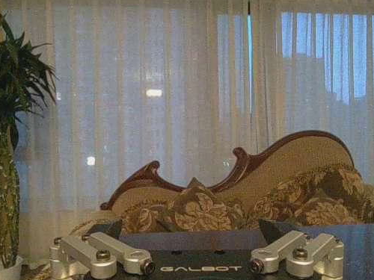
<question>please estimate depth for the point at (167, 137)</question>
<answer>approx. 2.54m</answer>
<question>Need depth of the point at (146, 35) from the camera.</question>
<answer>approx. 2.51m</answer>
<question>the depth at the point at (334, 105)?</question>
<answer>approx. 2.76m</answer>
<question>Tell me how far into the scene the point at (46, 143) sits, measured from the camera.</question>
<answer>approx. 2.39m</answer>
